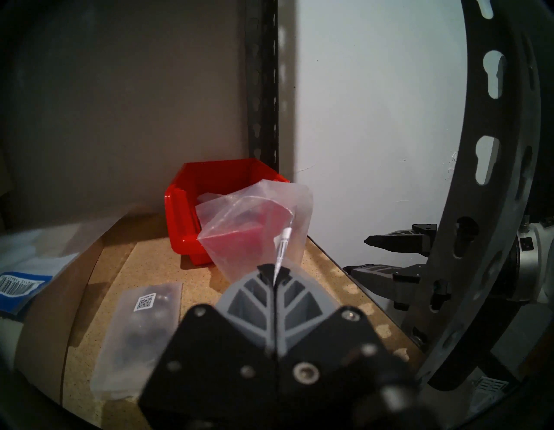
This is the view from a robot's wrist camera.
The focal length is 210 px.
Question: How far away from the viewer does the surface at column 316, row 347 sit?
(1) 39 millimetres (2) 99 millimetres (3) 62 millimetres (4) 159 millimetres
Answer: 3

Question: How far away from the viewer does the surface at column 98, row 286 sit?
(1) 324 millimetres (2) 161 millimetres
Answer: 2

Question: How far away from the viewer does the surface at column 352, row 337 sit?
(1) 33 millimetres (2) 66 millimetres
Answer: 2

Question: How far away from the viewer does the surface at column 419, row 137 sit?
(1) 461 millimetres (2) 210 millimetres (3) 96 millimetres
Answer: 1

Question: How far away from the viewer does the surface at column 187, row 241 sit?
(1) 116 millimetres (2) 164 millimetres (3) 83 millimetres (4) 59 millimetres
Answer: 2

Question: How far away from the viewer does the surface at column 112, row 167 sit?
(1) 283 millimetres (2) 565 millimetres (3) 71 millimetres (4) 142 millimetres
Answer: 1

